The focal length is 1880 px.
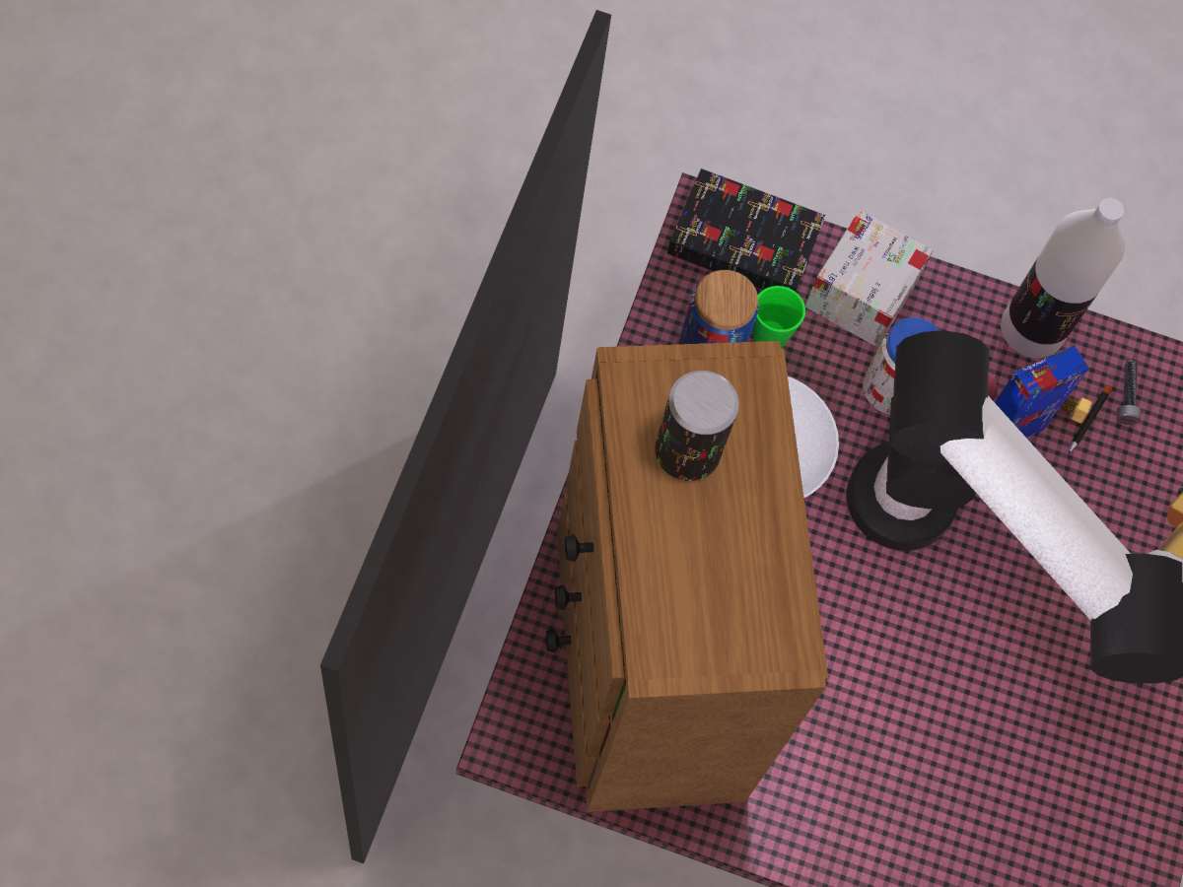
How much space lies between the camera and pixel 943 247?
343.0cm

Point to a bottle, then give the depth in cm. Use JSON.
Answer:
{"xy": [1065, 280], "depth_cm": 231.2}

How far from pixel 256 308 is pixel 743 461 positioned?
1.59m

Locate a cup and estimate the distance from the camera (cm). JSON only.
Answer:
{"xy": [778, 314], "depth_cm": 246.2}

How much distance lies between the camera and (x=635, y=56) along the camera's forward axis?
3542 mm

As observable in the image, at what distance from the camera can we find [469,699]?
9.895 feet

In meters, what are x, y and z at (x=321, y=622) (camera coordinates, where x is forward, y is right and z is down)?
(3.047, -0.437, 0.290)

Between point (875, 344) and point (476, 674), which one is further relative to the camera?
point (476, 674)

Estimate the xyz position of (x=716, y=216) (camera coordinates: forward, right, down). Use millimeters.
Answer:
(2499, 166, -302)

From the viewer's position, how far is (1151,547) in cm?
239.6

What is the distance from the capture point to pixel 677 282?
2.49m

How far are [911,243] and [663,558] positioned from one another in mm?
808

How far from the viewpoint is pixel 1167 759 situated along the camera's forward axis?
2284mm

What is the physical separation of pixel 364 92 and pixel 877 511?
154.2 cm

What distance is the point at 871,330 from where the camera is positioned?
2452mm

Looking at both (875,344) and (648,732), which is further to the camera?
(875,344)

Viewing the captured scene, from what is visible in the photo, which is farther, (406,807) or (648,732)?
(406,807)

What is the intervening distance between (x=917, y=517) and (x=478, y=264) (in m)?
1.23

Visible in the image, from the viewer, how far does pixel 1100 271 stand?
228.0cm
